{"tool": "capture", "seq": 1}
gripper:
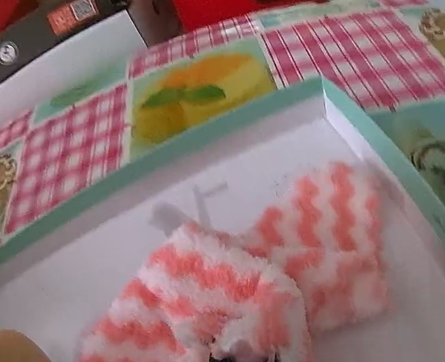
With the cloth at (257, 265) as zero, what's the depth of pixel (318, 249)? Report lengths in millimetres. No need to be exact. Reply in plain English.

Pixel (318, 249) is more remote from the camera than the cloth at (257, 265) by 24 millimeters.

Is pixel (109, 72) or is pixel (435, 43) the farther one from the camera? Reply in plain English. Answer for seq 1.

Of pixel (109, 72) and pixel (435, 43), the one sitting further away is pixel (109, 72).

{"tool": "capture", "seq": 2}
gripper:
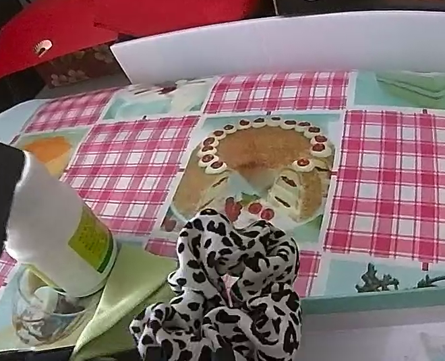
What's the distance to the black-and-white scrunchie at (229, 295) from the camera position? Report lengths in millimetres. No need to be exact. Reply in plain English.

The black-and-white scrunchie at (229, 295) lies at roughly 136 millimeters from the camera.

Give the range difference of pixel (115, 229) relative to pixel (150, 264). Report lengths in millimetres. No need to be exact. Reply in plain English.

Relative to pixel (150, 264), pixel (115, 229) is further back by 53 millimeters.

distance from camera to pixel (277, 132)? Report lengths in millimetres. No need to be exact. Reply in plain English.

In this image, the depth of pixel (277, 132) is roughly 313 millimeters.

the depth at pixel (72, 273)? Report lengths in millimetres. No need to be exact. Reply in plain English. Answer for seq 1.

Along the camera's viewing axis, pixel (72, 273) is 202 millimeters out.

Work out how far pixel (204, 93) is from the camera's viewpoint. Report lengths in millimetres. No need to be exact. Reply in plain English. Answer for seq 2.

Pixel (204, 93) has a depth from the camera of 378 millimeters.

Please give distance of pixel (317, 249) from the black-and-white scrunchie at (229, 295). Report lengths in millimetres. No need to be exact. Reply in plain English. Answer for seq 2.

The distance from pixel (317, 249) to the black-and-white scrunchie at (229, 295) is 114 millimeters.

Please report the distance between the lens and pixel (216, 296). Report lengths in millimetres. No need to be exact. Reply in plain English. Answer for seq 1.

In camera coordinates, pixel (216, 296) has a depth of 117 millimeters.

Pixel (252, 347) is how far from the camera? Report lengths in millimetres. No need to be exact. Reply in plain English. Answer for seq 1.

The distance from the camera to pixel (252, 347) comes out to 98 millimeters.

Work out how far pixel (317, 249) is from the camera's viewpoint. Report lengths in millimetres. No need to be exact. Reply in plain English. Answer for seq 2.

Pixel (317, 249) appears at a camera distance of 237 millimeters.

